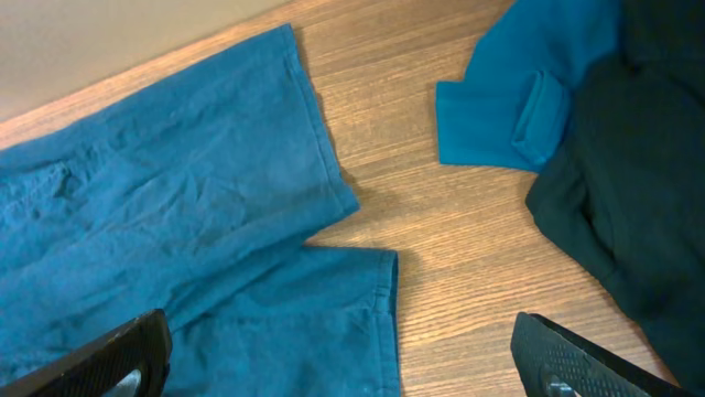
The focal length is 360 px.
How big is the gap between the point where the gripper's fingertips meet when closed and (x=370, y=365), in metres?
0.195

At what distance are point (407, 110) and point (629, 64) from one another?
17.9 centimetres

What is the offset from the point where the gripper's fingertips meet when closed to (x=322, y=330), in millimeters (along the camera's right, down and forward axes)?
(-21, 69, 184)

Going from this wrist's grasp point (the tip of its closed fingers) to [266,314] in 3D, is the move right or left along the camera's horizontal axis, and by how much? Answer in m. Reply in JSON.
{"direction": "left", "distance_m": 0.068}

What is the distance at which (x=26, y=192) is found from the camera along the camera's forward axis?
396mm

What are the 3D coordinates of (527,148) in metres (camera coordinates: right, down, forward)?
(0.142, -0.039, 0.283)

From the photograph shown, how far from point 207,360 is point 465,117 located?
0.296 metres

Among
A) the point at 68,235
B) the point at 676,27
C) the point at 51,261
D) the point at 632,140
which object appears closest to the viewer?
the point at 632,140

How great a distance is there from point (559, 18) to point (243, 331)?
1.222ft

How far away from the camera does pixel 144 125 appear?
15.62 inches

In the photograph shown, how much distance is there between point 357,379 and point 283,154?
20.8cm

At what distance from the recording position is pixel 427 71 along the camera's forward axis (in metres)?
0.342

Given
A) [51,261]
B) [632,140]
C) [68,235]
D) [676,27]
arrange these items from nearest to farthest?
1. [632,140]
2. [676,27]
3. [51,261]
4. [68,235]

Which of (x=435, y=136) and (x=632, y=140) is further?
(x=435, y=136)

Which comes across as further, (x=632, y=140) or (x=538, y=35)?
(x=538, y=35)

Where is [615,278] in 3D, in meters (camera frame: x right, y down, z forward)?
(0.186, 0.057, 0.247)

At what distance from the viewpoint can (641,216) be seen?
240mm

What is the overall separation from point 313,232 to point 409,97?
0.507ft

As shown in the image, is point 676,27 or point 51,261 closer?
point 676,27

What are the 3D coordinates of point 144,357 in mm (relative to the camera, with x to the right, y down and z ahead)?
(-47, 37, 82)

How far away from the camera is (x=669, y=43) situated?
0.896ft

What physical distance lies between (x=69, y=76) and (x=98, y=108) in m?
0.050

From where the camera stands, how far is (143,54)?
1.388 feet

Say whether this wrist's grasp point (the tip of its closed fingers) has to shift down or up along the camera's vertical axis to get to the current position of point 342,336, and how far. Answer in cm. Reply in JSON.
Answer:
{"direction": "down", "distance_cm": 7.2}

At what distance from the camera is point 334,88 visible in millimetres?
359

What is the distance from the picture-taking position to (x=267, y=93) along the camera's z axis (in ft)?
1.230

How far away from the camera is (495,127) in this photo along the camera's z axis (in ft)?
0.987
